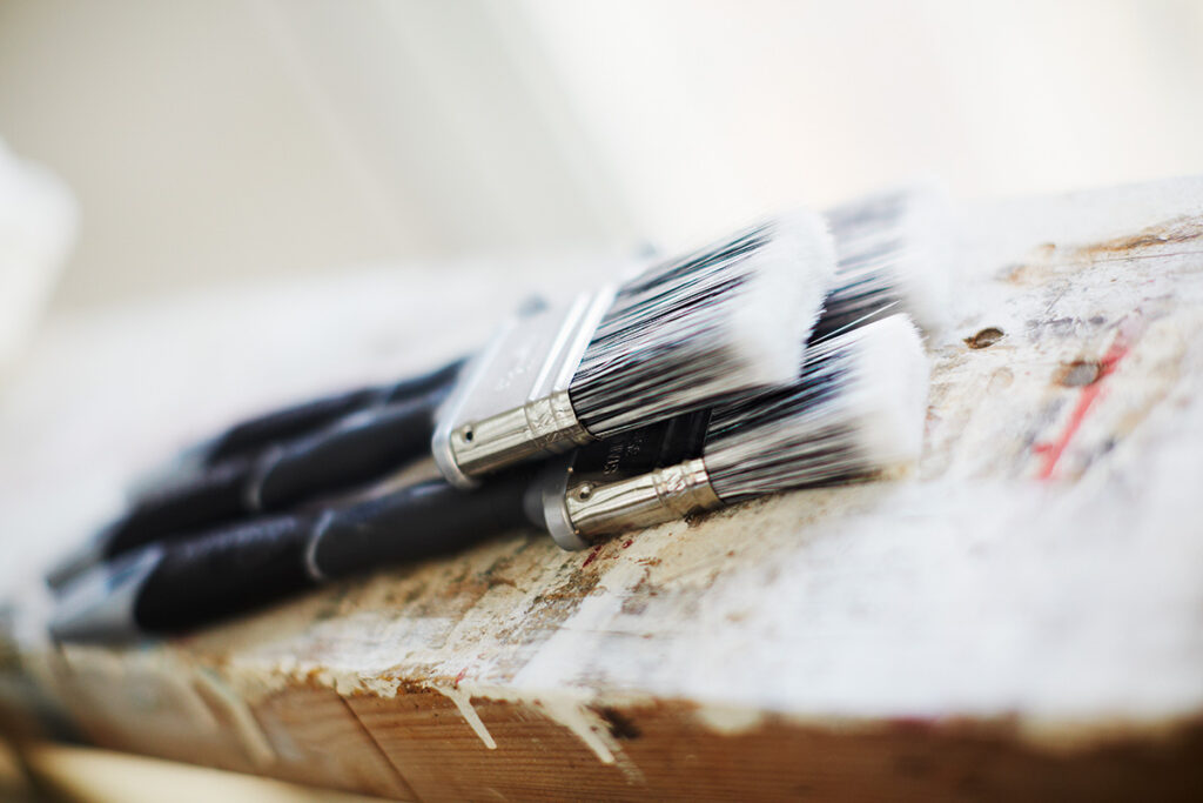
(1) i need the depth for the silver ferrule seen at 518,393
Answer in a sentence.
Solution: The silver ferrule seen at 518,393 sits 21.9cm from the camera.
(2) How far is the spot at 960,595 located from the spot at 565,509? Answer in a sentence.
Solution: The estimated distance from the spot at 565,509 to the spot at 960,595 is 8.2cm.
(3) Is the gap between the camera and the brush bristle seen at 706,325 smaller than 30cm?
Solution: yes
